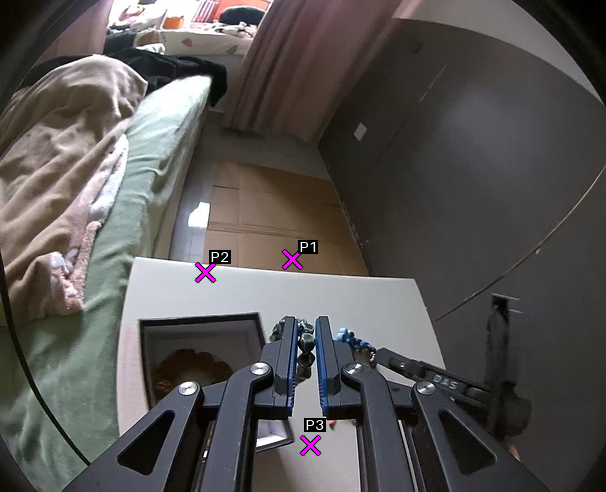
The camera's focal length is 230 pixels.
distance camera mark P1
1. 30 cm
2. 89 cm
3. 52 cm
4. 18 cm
2
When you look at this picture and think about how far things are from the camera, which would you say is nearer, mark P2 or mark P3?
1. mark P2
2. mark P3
2
